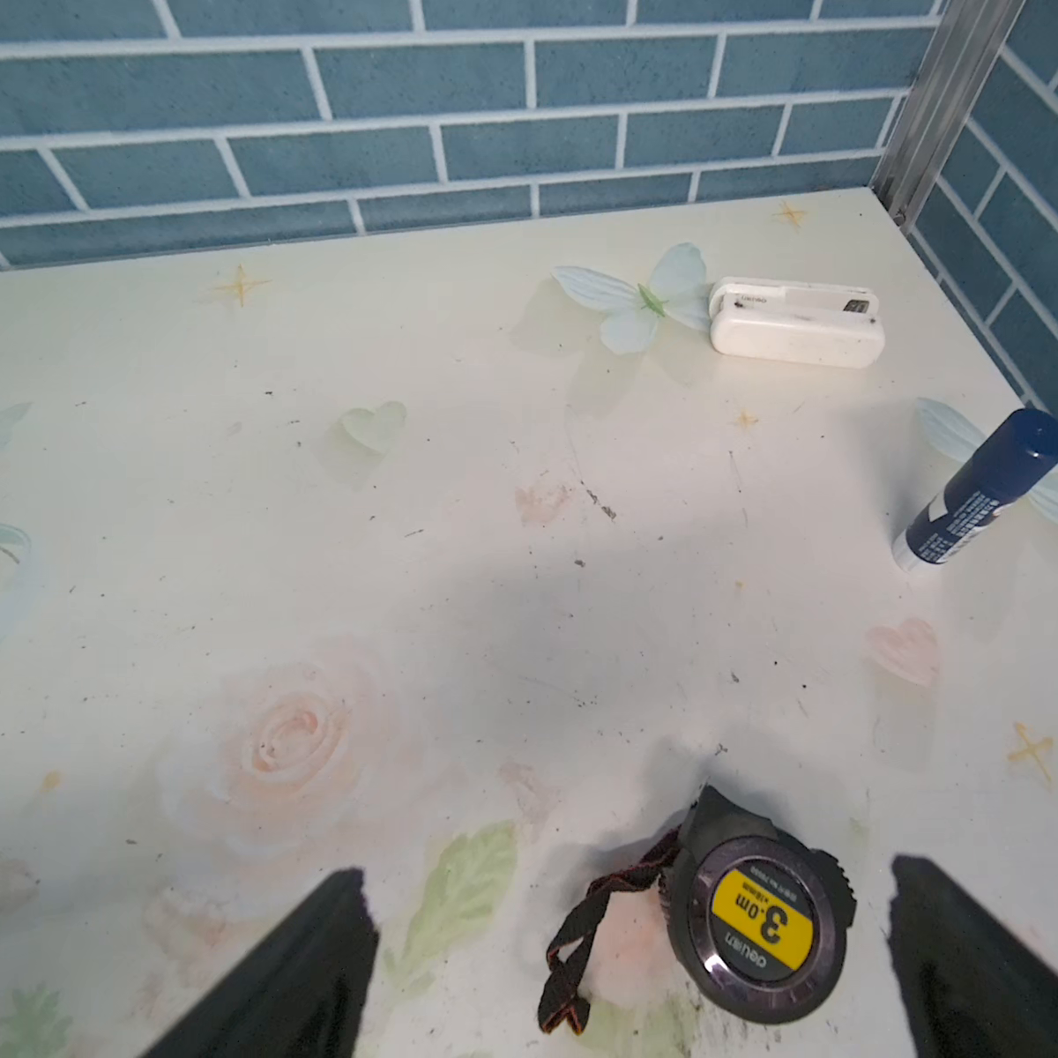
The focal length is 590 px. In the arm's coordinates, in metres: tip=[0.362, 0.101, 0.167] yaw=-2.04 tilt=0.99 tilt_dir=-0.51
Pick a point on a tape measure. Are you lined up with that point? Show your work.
Tape measure: at (756, 894)
Spot straight below the gripper: (593, 905)
Error right in the image ≈ 0.055 m
Error up in the image ≈ 0.003 m
Image right, in the arm's axes = (cos(yaw), sin(yaw)) = (cos(-2.04), sin(-2.04)) = (-0.452, -0.892)
Image up, in the arm's axes = (-sin(yaw), cos(yaw)) = (0.892, -0.452)
Move = error right × image right + error up × image up = 0.055 × (-0.452, -0.892) + 0.003 × (0.892, -0.452) = (-0.022, -0.050) m
Target = tip + move = (0.362, 0.101) + (-0.022, -0.050) = (0.340, 0.051) m
Distance to move = √((-0.022)² + (-0.050)²) = 0.055 m
Lined up (within 0.02 m)? 0.055 ≥ 0.02, so no
